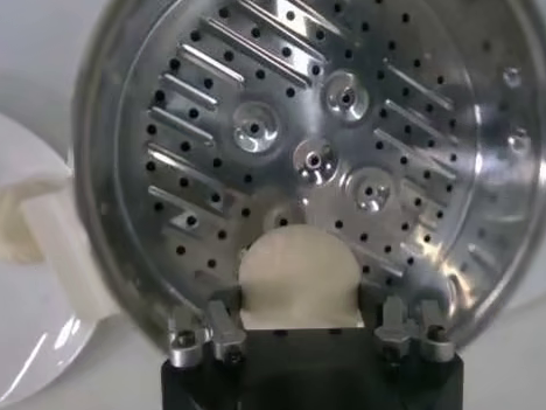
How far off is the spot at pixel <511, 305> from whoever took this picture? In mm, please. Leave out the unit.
525
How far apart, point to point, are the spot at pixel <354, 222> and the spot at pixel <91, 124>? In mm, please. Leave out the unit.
191
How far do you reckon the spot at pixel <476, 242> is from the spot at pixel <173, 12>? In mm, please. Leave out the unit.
268
